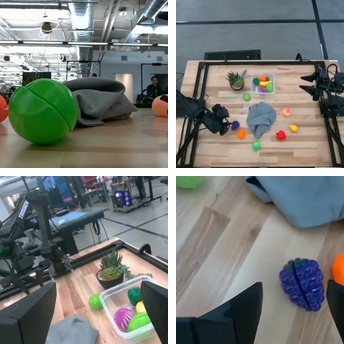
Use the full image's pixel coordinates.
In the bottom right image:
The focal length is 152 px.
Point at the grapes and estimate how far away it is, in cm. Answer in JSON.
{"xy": [302, 284], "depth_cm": 15.6}
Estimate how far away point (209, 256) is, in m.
0.19
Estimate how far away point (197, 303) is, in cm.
17.3
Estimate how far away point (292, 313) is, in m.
0.19
